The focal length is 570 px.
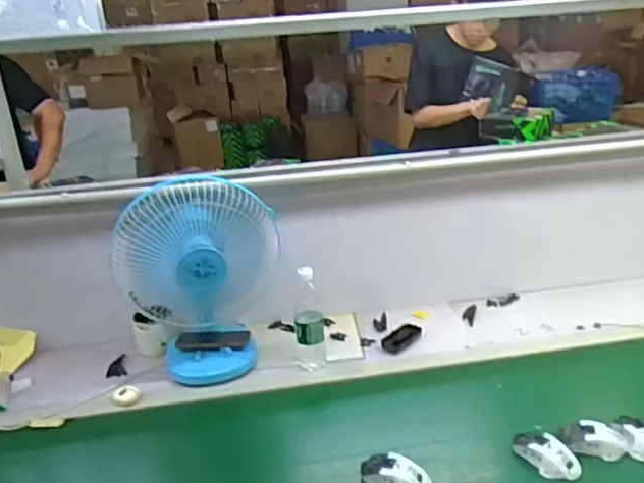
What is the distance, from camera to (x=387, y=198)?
1638 millimetres

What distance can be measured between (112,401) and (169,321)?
20.9 centimetres

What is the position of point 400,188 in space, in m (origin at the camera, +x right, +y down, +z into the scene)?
(0.226, -0.153, 1.625)

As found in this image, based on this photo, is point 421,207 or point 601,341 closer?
point 601,341

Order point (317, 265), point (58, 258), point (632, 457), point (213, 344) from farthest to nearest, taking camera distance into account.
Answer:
point (317, 265) > point (58, 258) > point (213, 344) > point (632, 457)

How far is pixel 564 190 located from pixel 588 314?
37.6 centimetres

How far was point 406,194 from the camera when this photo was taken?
5.379ft

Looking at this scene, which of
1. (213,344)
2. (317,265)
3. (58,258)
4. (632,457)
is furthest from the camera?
(317,265)

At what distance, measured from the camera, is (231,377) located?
1.291m

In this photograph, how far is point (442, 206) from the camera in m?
1.659

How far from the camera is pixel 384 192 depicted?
163.0cm

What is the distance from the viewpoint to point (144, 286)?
4.003ft

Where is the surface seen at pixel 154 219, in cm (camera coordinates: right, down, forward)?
(-32.6, -4.3, 111.4)

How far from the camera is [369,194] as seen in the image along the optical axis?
1621 millimetres

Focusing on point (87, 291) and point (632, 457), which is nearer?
point (632, 457)

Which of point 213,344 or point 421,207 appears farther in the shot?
point 421,207

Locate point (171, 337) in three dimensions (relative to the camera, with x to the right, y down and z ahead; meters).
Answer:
(-0.346, 0.222, 1.315)

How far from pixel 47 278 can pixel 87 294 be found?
162 millimetres

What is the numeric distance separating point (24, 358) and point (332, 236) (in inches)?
33.18

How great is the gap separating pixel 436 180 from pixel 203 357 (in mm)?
800

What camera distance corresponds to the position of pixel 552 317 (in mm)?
1407

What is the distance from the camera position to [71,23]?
3.377ft

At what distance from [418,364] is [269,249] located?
0.432 meters
